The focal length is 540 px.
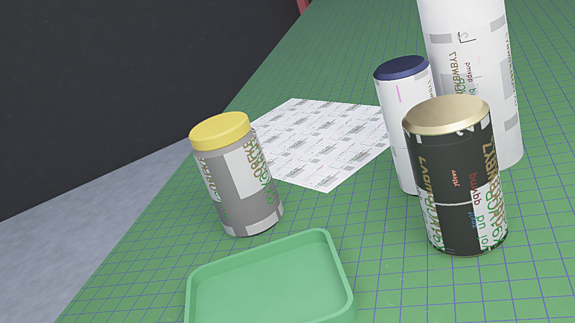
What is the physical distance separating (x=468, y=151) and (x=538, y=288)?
0.365 ft

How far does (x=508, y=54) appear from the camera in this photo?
50.3 cm

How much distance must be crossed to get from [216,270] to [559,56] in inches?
22.10

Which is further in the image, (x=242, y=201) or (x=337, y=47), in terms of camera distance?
(x=337, y=47)

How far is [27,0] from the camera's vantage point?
2548 millimetres

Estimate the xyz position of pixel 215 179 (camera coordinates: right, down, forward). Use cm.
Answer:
(-7.2, 1.8, 53.6)

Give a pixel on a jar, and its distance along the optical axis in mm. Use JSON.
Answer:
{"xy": [236, 174], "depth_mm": 532}

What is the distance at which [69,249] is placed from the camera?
7.379 ft

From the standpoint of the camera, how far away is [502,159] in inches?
21.02

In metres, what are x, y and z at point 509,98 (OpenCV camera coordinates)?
(0.213, -0.061, 0.514)

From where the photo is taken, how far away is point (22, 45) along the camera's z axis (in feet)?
8.496

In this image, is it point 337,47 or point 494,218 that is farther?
point 337,47

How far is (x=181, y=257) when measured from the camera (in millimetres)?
575

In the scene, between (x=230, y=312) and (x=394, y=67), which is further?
(x=394, y=67)

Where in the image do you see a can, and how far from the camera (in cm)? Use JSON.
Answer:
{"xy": [457, 174], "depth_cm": 40.1}

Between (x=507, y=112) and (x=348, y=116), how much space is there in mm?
295

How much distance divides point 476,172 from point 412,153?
0.049 metres

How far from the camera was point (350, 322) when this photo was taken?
410 mm

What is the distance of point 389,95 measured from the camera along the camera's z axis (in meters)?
0.494
